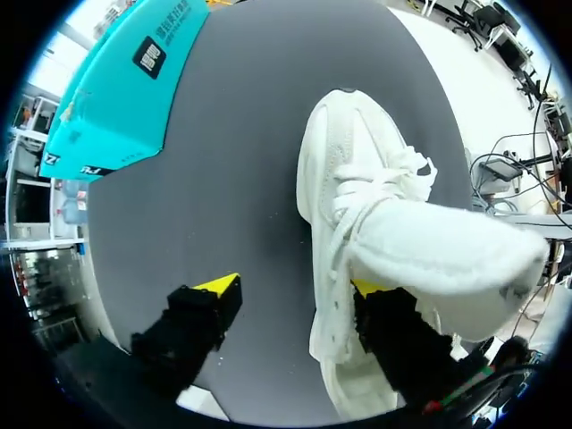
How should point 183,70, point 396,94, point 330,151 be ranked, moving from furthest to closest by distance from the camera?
point 183,70 > point 396,94 > point 330,151

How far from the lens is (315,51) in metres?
0.186

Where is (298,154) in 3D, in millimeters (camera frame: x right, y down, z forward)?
(8, -57, 184)

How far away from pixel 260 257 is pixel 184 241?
96mm

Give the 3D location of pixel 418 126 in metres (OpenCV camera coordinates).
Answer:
(0.154, -0.100, 0.171)

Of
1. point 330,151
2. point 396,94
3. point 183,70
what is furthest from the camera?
point 183,70

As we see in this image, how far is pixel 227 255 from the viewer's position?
0.623ft

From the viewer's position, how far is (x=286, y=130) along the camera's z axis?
187mm

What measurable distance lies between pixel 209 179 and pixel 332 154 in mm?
142

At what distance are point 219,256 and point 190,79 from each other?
0.260 meters

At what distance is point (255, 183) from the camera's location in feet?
0.619

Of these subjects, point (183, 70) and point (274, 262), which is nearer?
point (274, 262)

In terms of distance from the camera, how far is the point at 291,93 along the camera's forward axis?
0.614 ft

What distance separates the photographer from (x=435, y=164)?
168mm

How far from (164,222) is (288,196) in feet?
0.533

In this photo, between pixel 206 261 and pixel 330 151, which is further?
pixel 206 261

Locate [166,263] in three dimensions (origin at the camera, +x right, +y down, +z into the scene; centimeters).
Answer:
(-16.1, 6.9, 19.9)

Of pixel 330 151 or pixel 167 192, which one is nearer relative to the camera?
pixel 330 151

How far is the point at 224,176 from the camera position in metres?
0.193

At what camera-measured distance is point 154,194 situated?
8.03 inches

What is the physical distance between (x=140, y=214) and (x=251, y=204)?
0.577 feet

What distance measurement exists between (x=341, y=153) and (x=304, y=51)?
194 mm

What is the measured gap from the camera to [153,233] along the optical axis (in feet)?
0.665
